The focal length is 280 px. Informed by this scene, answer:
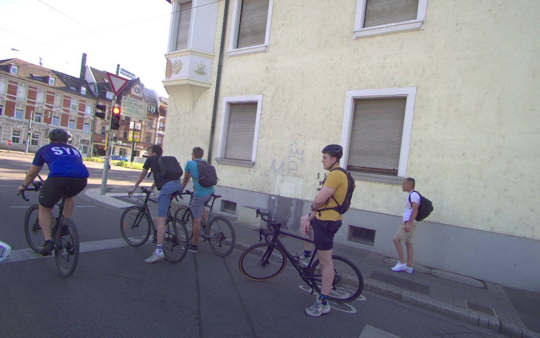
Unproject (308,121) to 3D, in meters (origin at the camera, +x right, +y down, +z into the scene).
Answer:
(0.98, -1.40, 7.29)

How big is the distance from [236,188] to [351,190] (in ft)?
18.3

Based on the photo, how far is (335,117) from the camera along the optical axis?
22.8ft

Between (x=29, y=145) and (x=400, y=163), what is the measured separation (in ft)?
194

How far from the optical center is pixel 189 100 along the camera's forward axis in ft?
31.4

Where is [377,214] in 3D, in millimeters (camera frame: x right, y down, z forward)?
(2389, 831, 6264)

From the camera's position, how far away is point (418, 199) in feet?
16.4

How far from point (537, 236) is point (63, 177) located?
293 inches

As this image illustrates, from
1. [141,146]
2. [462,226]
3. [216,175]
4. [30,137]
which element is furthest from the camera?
[141,146]

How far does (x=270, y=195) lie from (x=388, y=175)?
10.2ft

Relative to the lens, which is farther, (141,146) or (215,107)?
(141,146)

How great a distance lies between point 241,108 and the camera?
8749 mm

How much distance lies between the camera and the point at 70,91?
5090 cm

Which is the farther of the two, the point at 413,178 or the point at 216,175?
the point at 413,178

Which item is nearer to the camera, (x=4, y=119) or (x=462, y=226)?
(x=462, y=226)

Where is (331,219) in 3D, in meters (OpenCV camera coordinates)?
(0.70, 0.48, 3.22)

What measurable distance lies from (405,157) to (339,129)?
5.46 feet

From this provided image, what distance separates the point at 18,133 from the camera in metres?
45.6

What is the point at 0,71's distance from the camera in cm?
4234

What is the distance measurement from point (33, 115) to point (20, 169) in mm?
41994

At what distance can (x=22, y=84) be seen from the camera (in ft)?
147

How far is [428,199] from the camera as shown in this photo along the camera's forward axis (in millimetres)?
4928

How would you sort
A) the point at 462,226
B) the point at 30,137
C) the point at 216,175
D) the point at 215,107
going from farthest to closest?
the point at 30,137, the point at 215,107, the point at 462,226, the point at 216,175
